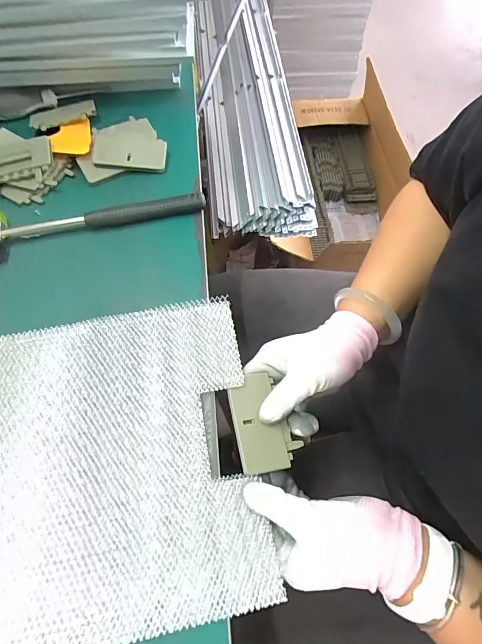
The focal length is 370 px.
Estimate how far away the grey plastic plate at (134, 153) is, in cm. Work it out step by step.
Edge pixels: (92, 148), (166, 157)
True size ~ 9.2 cm
Apparent size = sqrt((166 - 92)**2 + (157 - 148)**2) = 75 px
Distance = focal length * true size / apparent size = 370 * 9.2 / 75 = 45.4 cm
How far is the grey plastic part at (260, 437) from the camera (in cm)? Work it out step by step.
Edge pixels: (255, 373), (276, 471)
True size ~ 9.0 cm
Apparent size = sqrt((276 - 255)**2 + (471 - 373)**2) = 100 px
Distance = focal length * true size / apparent size = 370 * 9.0 / 100 = 33.3 cm
